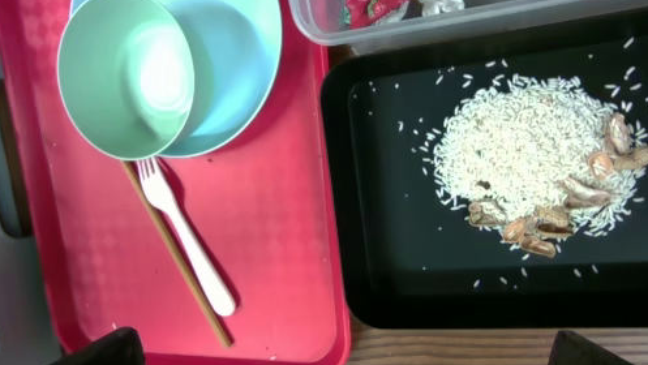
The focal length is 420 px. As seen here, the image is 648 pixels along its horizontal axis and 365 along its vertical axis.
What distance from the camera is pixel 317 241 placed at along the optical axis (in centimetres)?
33.8

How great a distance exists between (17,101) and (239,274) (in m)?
0.256

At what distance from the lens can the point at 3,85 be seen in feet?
1.339

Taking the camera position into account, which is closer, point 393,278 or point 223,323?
point 393,278

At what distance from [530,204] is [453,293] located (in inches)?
3.41

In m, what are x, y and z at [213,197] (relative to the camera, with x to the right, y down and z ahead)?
(-0.093, 0.013, 0.360)

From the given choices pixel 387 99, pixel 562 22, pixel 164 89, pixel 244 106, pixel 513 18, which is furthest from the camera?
pixel 164 89

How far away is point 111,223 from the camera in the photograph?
1.299 ft

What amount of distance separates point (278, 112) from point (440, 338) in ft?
0.706

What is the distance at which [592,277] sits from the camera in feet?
0.918

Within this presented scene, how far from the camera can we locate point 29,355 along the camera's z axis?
0.414m

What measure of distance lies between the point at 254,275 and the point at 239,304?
3.2 centimetres

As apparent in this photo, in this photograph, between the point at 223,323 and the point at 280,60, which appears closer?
the point at 280,60

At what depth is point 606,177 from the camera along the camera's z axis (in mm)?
267

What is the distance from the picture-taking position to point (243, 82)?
13.13 inches

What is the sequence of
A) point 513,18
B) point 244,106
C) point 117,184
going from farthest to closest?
1. point 117,184
2. point 244,106
3. point 513,18

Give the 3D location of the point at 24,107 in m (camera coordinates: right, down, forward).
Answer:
(-0.272, -0.068, 0.397)

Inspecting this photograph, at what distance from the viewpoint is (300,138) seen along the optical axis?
0.330m

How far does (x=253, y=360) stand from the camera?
371 mm

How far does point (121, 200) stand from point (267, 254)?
147mm

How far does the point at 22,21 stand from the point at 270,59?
247 mm

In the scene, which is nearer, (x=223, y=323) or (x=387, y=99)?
(x=387, y=99)

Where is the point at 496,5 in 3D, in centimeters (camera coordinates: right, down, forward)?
(7.8, -8.0, 18.9)
